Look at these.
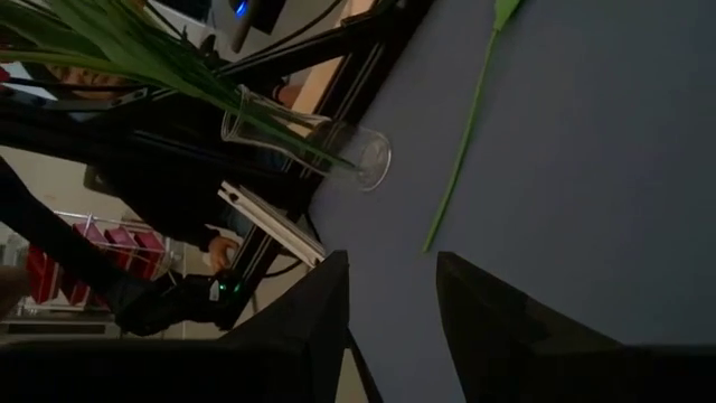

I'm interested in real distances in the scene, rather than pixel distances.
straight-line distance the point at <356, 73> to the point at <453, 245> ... 228 mm
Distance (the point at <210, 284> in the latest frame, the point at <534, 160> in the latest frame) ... 486 mm
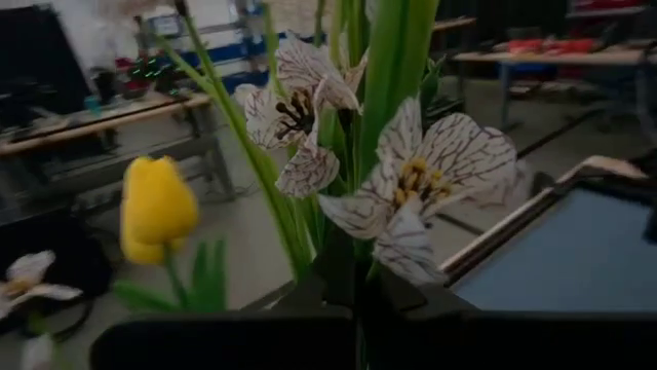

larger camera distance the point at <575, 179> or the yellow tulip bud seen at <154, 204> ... the point at <575, 179>
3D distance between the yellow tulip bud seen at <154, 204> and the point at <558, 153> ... 3210 mm
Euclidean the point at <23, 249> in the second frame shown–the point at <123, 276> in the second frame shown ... 494 mm
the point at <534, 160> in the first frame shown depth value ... 227 mm
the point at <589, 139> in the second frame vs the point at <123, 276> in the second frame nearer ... the point at <123, 276> in the second frame
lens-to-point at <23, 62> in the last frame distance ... 2264 mm
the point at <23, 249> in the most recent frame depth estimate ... 1663 mm
